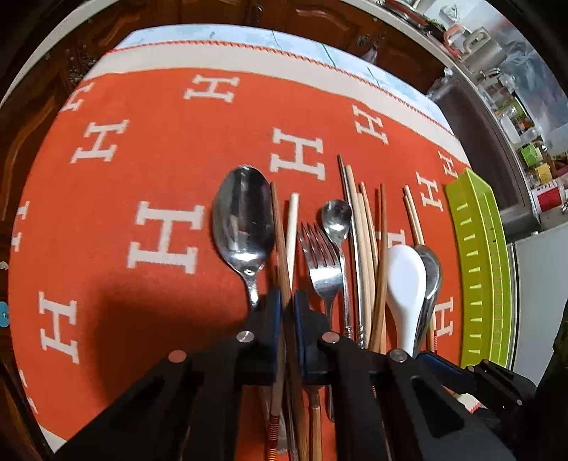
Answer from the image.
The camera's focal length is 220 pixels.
> Would the part of the orange H-patterned cloth at (119, 277) survive a crop that discards the left half of the image?
no
> If the white spoon at (407, 272) stays put and the large spoon at (243, 225) is nudged so they separate, which way is the large spoon at (243, 225) nudged, right or left, as the camera sees it?
left
> If this photo were flipped top-to-bottom, would the white spoon at (407, 272) be to the left or right of the large spoon at (243, 225)?
right
